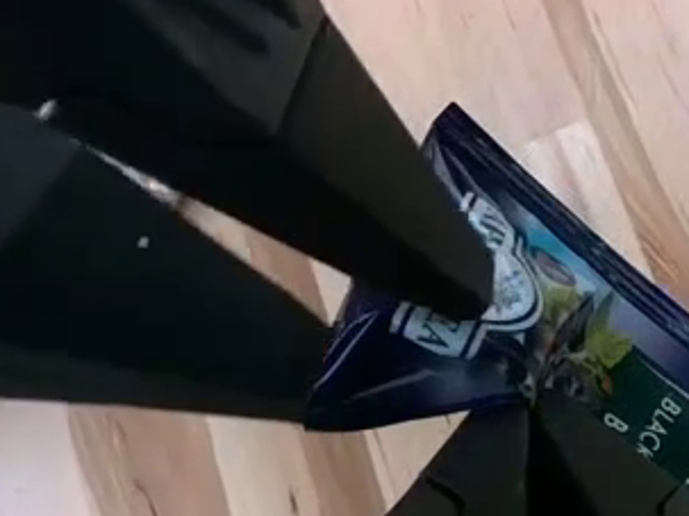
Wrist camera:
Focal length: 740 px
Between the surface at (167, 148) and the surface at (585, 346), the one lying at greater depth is the surface at (585, 346).
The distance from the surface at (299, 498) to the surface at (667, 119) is 0.145 meters.
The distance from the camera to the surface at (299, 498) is 0.206 meters.
